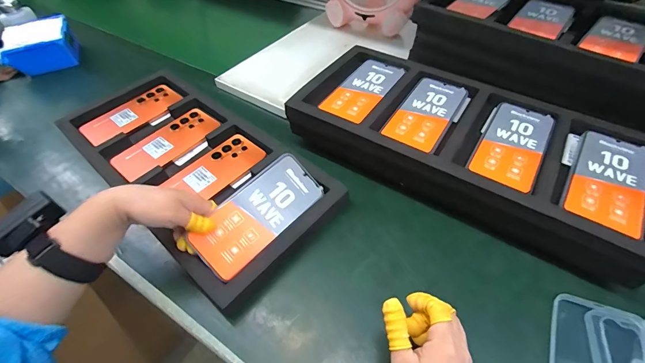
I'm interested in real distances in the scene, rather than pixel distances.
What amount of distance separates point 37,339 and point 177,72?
520 mm

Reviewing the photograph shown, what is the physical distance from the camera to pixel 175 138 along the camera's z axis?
557 millimetres

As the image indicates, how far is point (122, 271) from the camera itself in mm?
417

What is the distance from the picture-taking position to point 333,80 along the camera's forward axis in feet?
1.790

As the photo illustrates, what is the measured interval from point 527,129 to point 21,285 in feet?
2.022

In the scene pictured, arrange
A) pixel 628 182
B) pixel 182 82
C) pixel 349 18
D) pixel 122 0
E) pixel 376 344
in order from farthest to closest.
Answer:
pixel 122 0 > pixel 349 18 > pixel 182 82 > pixel 628 182 > pixel 376 344

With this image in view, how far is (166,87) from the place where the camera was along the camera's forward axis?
63.9 cm

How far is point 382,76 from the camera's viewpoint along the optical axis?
0.554 metres

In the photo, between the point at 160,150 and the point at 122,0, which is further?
the point at 122,0

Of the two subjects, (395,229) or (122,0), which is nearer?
(395,229)

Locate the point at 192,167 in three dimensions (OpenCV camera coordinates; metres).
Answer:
(-0.203, -0.022, 0.509)

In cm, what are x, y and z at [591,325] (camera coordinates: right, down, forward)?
(29.2, 15.6, 35.5)

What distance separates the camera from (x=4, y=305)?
11.78 inches

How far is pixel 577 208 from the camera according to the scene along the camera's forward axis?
37.1 centimetres

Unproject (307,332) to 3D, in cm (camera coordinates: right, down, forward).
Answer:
(-1.7, 17.0, 36.7)

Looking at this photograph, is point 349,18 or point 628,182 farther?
point 349,18

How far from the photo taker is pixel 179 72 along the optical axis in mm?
670

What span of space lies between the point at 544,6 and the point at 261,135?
0.562 m

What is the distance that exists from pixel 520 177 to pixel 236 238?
0.358 m

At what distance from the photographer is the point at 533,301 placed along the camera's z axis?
37.8 cm

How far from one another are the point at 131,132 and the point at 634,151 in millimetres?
759

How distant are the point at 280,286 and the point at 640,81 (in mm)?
548

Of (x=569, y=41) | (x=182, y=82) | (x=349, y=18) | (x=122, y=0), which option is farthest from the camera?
(x=122, y=0)
